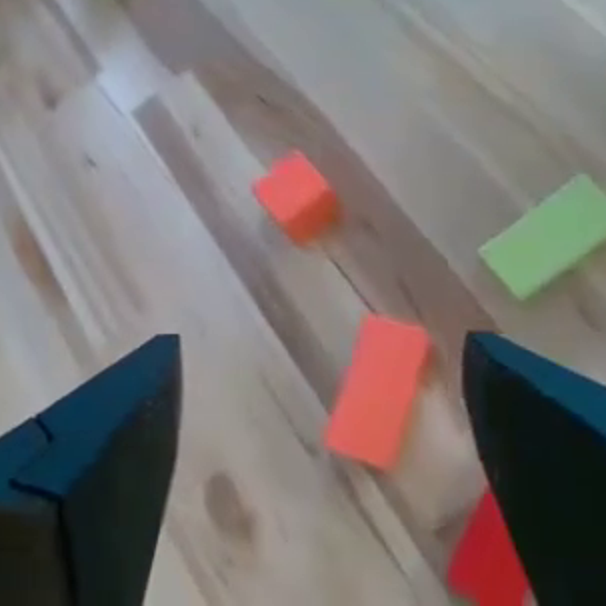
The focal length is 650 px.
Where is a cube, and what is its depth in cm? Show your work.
Location: (297, 197)
Edge pixels: (270, 167), (328, 231)
Size in the image = √((328 − 270)² + (231 − 167)²) = 86 px
True size ≈ 4.5 cm
Depth = focal length × true size / size in the image = 650 × 4.5 / 86 = 34.0 cm
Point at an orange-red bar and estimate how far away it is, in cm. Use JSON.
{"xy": [377, 391], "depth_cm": 27.6}
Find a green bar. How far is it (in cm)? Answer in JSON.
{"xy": [551, 239], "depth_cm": 29.0}
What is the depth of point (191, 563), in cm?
30.3
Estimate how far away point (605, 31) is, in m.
0.328
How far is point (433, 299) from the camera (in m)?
0.310
